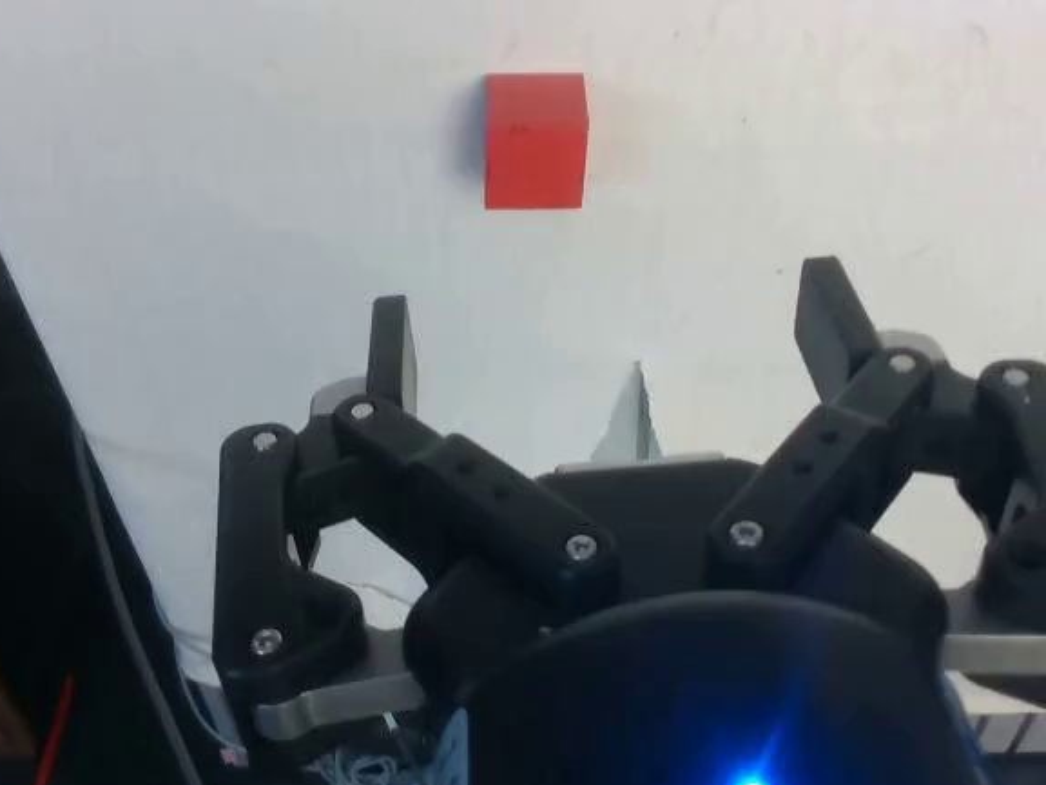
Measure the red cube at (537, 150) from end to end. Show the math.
True span ≈ 6.5 cm
Opposite edges: (537, 75), (537, 207)
Apparent span = 207 − 75 = 132 px
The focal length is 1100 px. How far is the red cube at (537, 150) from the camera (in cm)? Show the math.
Depth = focal length × true span / apparent span = 1100 × 6.5 / 132 = 54.2 cm
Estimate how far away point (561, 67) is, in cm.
55.8
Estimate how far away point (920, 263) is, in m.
0.64
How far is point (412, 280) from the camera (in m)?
0.66
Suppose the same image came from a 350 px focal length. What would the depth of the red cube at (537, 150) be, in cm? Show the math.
Depth = focal length × true span / apparent span = 350 × 6.5 / 132 = 17.2 cm
